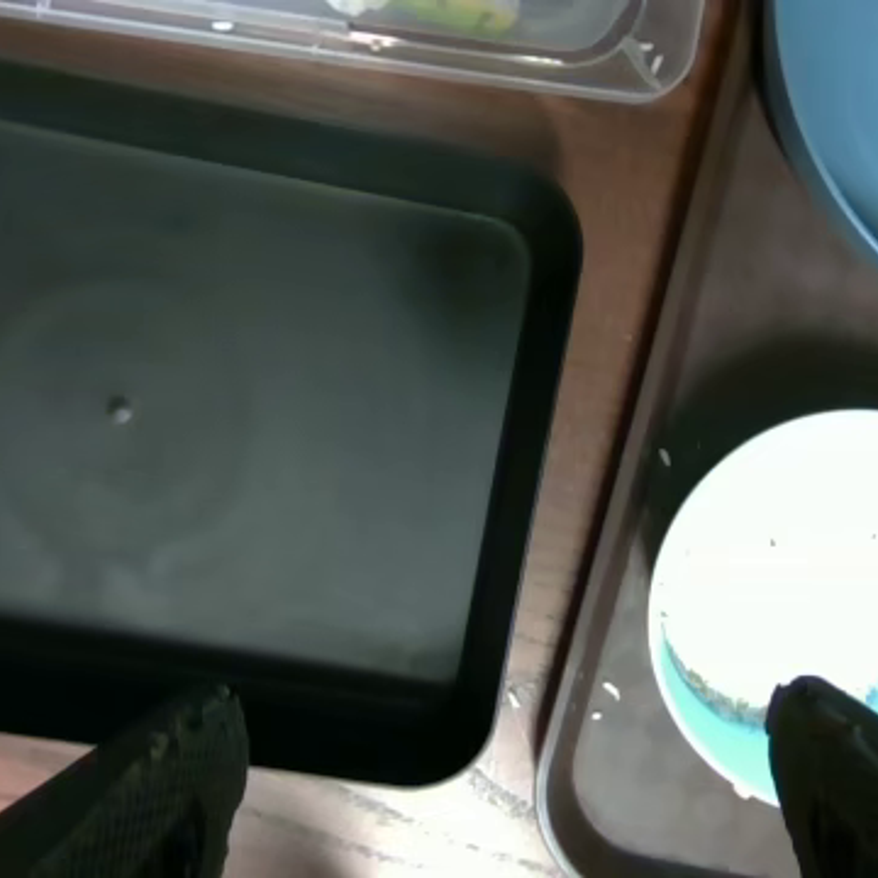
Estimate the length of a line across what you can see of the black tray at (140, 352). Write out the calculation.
Physical size ≈ 19.7 cm
Opposite edges: (61, 737), (153, 95)
Apparent size = √((153 - 61)² + (737 - 95)²) = 649 px
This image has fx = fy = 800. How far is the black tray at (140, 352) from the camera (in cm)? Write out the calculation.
Distance from the camera = focal length · physical size / apparent size = 800 · 19.7 / 649 = 24.3 cm
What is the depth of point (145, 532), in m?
0.266
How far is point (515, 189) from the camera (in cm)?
24.4
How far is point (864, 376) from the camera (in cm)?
27.9
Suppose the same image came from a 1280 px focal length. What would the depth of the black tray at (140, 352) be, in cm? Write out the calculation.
Distance from the camera = focal length · physical size / apparent size = 1280 · 19.7 / 649 = 38.9 cm
